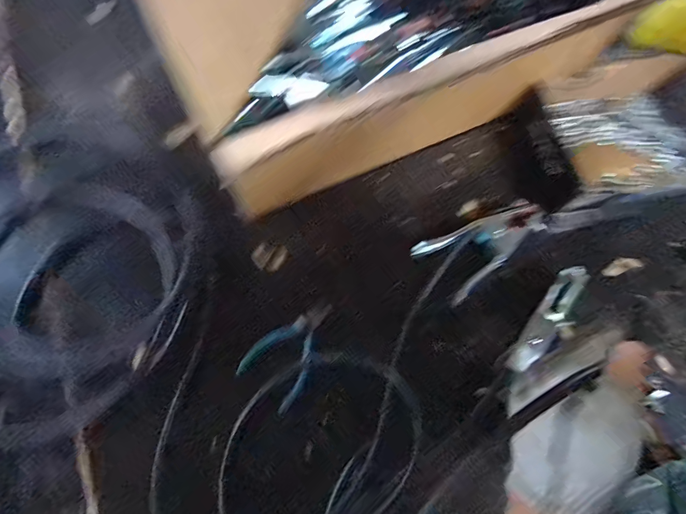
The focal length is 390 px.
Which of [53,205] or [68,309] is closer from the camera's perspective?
[68,309]

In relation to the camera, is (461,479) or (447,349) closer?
(461,479)

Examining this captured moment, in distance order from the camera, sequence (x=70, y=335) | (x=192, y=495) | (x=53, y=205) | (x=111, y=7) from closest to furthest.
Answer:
(x=192, y=495) → (x=70, y=335) → (x=53, y=205) → (x=111, y=7)

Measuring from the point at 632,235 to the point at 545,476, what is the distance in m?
0.367

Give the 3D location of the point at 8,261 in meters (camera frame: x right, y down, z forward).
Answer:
(-0.400, 0.005, 0.463)

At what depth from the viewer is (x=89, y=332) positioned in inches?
16.55

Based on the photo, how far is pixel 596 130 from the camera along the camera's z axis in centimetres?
53.8

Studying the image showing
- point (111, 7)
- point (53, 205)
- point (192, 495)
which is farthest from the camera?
point (111, 7)

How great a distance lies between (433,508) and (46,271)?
1.638 ft

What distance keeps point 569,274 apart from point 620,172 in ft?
0.694

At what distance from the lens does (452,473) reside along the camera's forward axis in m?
0.398

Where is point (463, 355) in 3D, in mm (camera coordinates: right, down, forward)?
(137, 112, 441)

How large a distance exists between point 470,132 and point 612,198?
0.205m

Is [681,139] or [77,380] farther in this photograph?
[681,139]

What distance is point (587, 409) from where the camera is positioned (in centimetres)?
26.3

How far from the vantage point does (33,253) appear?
18.39 inches

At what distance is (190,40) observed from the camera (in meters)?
0.400

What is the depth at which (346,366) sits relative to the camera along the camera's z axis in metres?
0.435

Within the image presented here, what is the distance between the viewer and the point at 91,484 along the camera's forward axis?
0.382 m

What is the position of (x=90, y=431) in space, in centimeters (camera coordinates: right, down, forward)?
(-25.6, 17.7, 39.2)

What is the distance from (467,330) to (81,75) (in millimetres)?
618

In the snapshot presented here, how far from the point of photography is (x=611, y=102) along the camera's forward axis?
550mm

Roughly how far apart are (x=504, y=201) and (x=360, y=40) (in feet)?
0.913
